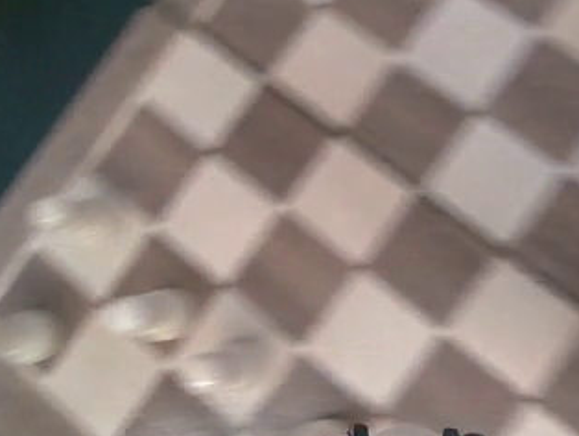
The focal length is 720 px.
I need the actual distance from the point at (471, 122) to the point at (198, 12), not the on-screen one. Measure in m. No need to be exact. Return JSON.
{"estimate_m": 0.10}

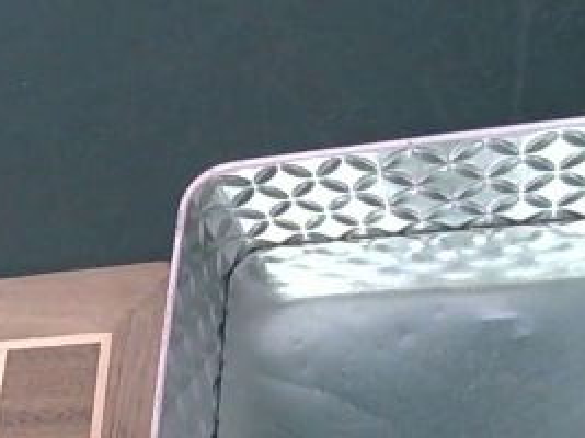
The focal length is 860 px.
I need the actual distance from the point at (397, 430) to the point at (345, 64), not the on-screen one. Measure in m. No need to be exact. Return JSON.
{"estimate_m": 0.13}

